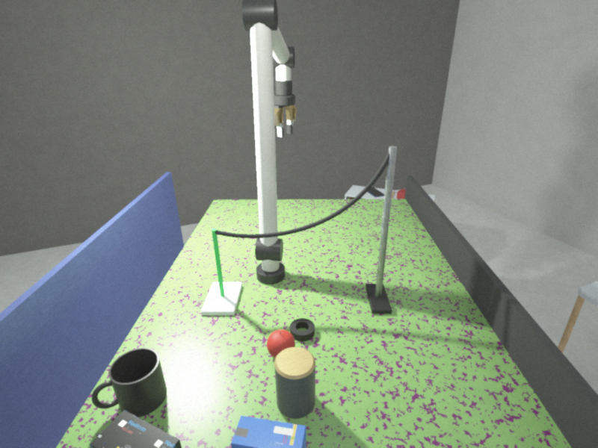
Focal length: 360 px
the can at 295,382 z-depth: 616 millimeters
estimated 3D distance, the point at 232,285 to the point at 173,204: 785 millimeters
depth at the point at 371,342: 832 millimeters
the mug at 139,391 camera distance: 644 millimeters
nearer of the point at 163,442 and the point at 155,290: the point at 163,442
